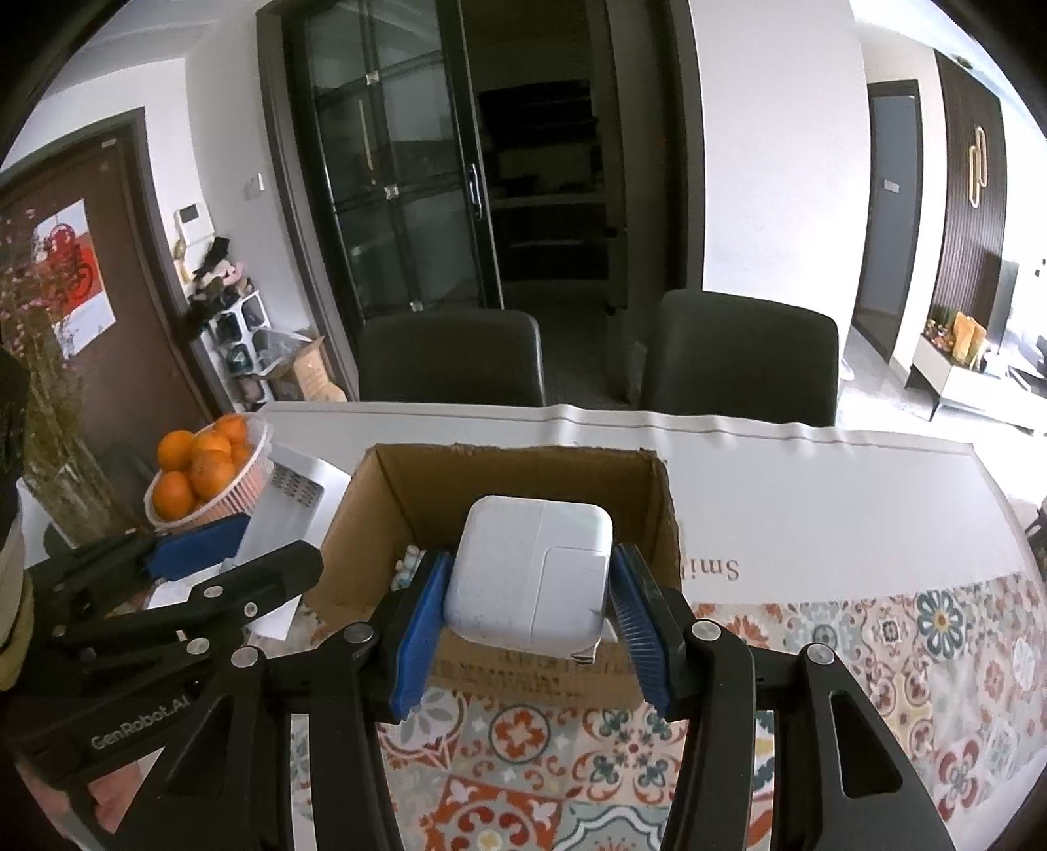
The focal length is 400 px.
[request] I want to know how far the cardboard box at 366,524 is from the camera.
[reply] That's 309 mm.
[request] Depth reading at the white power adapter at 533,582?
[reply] About 105 mm from the camera.
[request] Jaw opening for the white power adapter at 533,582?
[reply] 42 mm or so.
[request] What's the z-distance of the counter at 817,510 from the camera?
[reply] The depth is 389 mm.
